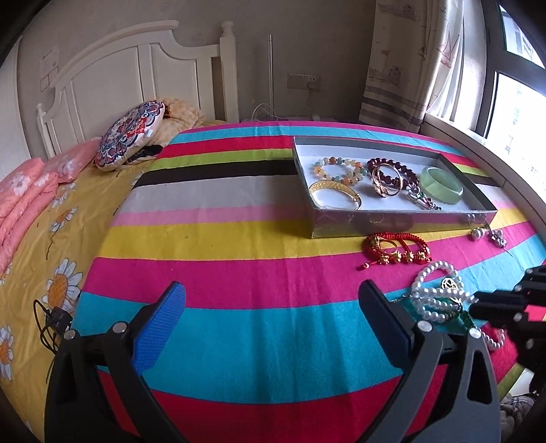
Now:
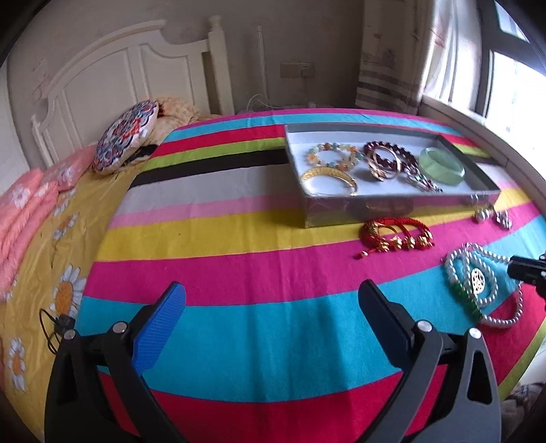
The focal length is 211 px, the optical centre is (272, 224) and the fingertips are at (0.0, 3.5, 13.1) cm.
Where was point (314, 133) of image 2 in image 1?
[320, 147]
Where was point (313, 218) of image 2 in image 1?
[320, 229]
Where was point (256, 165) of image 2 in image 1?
[263, 175]
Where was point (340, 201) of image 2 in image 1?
[346, 215]
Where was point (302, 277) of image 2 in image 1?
[307, 285]
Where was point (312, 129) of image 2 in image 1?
[319, 142]
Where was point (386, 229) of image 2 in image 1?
[388, 243]
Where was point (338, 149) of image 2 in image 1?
[343, 163]
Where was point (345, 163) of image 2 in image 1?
[350, 178]
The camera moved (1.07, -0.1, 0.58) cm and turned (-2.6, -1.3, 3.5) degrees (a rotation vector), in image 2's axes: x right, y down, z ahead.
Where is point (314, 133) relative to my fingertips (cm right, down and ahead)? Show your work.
Match in image 1: (320, 147)
Lens distortion: small
With the camera's turn undone = (320, 147) rotated by (2.6, 1.3, -3.5) degrees = (321, 132)
Parallax in x = 321 - 314 = 7 px, too small to triangulate
Estimated depth: about 28.0 cm
Right of the camera: about 6.0 cm
Down from the camera: about -13.1 cm
Offset = (right, down, depth) - fingertips = (6.0, -13.1, 28.0) - (0.0, 3.5, 13.1) = (6.0, -16.6, 14.9) cm
Between the fingers? no
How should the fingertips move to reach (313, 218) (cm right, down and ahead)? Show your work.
Match in image 1: (320, 229)
Lens distortion: small
With the camera's turn undone = (320, 229) rotated by (2.6, 1.3, -3.5) degrees = (325, 216)
Parallax in x = 325 - 313 = 12 px
Pixels from centre = 325 - 272 = 53 px
Depth = (focal length * move right - pixels from centre * move ahead) / parallax = (211 * 1.07 - 53 * 0.58) / 12 = (225.77 - 30.74) / 12 = 195.03 / 12 = 16.3 cm
Right of the camera = (x - centre x) * depth / focal length = (313 - 272) * 16.3 / 211 = 3.2 cm
Down from the camera = (y - centre y) * depth / focal length = (218 - 224) * 16.3 / 211 = -0.5 cm
Offset = (right, down, depth) - fingertips = (3.2, -0.5, 16.3) - (0.0, 3.5, 13.1) = (3.2, -4.0, 3.2) cm
Between the fingers? no
